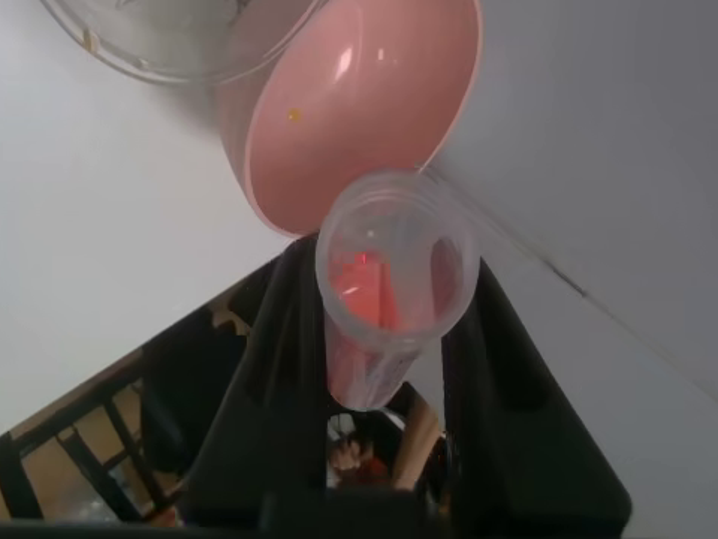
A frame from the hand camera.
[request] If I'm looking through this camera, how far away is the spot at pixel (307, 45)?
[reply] The camera is 26.8 centimeters from the spot at pixel (307, 45).
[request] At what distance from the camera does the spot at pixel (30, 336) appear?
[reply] The spot at pixel (30, 336) sits about 28.4 centimeters away.
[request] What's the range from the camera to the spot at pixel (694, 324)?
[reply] I'd say 33.4 centimeters.
